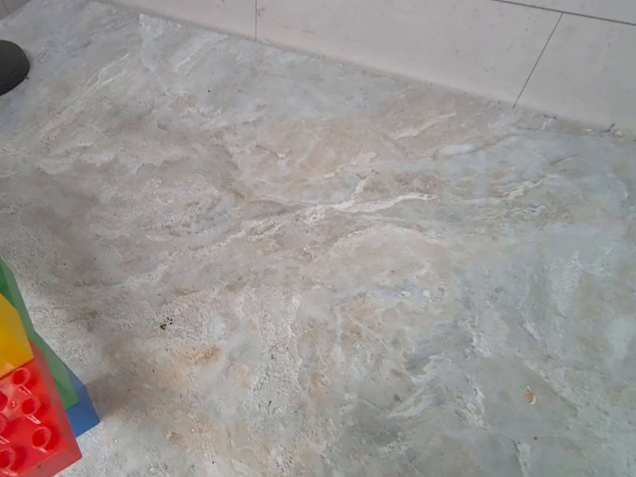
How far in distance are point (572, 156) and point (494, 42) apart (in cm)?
13.6

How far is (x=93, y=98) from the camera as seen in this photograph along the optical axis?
1.578 ft

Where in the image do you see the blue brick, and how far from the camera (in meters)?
[84,411], 0.229 meters

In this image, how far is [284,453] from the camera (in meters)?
0.252

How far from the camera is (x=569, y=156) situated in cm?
47.3

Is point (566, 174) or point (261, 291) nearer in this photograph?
point (261, 291)

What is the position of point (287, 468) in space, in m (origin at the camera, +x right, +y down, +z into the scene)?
(-0.020, 0.140, 0.247)

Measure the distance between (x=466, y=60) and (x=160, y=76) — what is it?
358 mm

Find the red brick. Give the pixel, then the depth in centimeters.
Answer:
[25, 426], 15.0 centimeters

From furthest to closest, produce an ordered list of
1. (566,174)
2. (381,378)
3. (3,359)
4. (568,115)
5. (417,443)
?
(568,115)
(566,174)
(381,378)
(417,443)
(3,359)

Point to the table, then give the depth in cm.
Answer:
[423,296], 34.6 cm

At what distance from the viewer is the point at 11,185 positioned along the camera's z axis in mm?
378

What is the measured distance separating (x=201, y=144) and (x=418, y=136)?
0.757ft

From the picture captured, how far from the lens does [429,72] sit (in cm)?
54.0

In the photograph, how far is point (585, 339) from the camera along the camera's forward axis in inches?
13.31

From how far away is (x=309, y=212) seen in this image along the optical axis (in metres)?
0.393

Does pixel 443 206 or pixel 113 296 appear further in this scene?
pixel 443 206

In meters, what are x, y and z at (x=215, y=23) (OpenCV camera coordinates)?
(-0.155, -0.284, 0.612)

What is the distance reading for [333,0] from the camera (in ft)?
1.773

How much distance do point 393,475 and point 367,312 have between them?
0.113m
